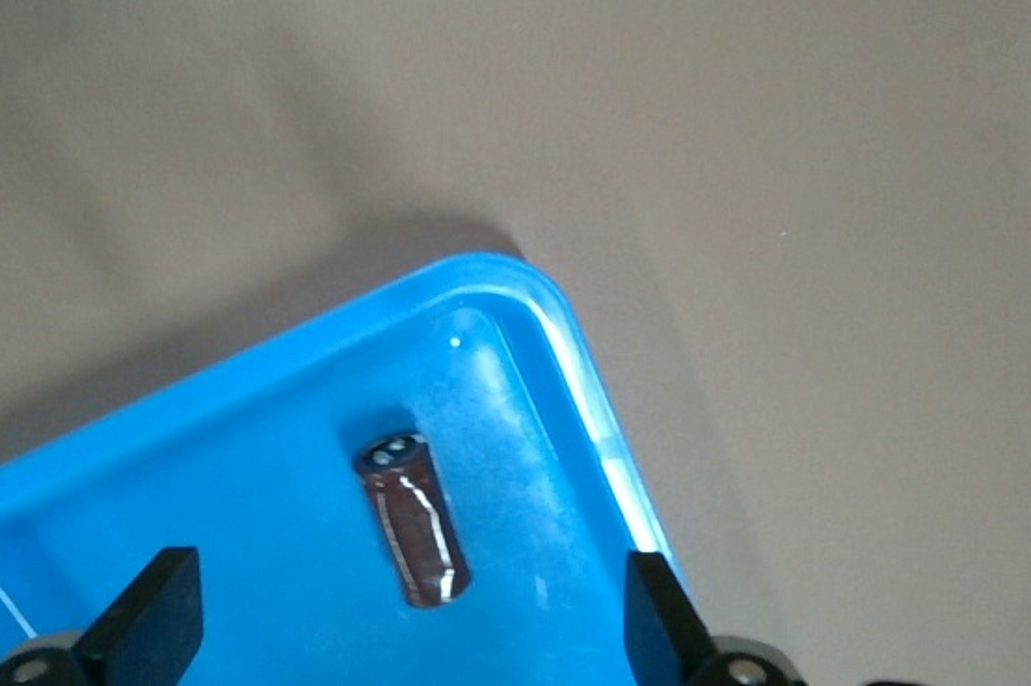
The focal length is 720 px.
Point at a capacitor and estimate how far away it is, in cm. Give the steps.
Location: (412, 515)
Edge pixels: (385, 439), (447, 602)
Apparent size = √((447 − 385)² + (602 − 439)²) = 174 px
Real size ≈ 6.5 cm
Distance from the camera = focal length × real size / apparent size = 720 × 6.5 / 174 = 26.9 cm
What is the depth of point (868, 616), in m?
0.341
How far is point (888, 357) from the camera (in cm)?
30.9
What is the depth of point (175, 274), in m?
0.257
